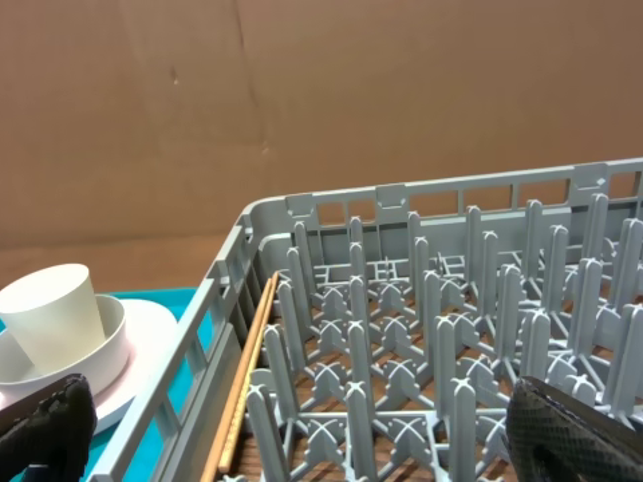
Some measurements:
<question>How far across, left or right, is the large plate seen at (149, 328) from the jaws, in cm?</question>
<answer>The off-center distance of the large plate seen at (149, 328) from the gripper centerline is 14.8 centimetres to the left.</answer>
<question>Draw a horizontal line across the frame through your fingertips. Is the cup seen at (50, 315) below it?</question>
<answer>No.</answer>
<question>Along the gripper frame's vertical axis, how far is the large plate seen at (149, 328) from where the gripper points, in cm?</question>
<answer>The up/down move of the end effector in its own frame that lines it up with the large plate seen at (149, 328) is 18.3 centimetres down.</answer>
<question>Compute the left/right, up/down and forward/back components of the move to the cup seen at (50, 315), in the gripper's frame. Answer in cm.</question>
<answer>The fingertips will meet the cup seen at (50, 315) after a gripper-frame move of 20.2 centimetres to the left, 12.9 centimetres down and 21.8 centimetres forward.</answer>
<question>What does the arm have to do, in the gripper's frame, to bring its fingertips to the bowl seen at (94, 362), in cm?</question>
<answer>Measured from the fingertips in the tool frame, the bowl seen at (94, 362) lies 16.6 centimetres to the left, 16.3 centimetres down and 20.2 centimetres forward.</answer>
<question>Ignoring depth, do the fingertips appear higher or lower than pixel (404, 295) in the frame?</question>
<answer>The fingertips are lower in the frame.</answer>
